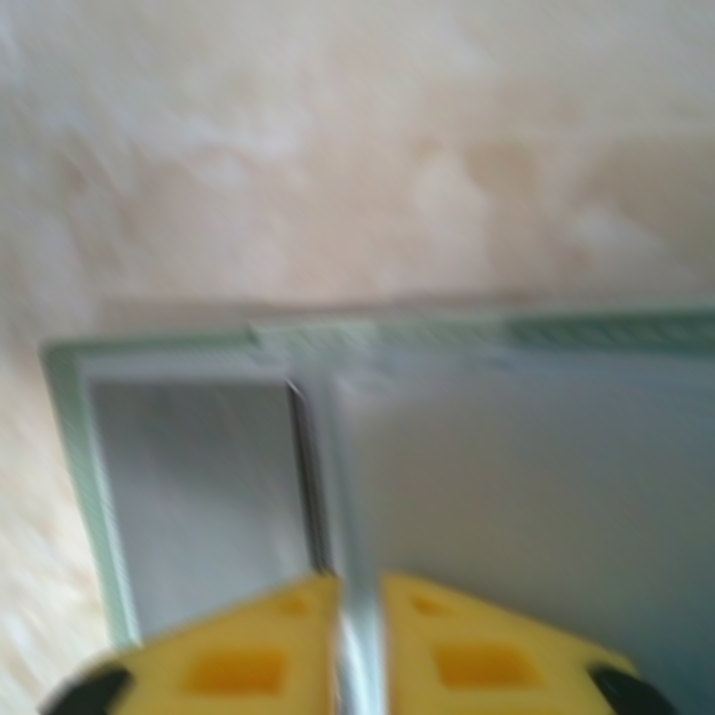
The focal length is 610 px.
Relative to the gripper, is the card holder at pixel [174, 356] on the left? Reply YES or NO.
YES
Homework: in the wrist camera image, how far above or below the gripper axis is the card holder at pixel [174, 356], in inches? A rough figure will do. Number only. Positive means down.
-1
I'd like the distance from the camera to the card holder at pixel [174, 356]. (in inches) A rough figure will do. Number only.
4
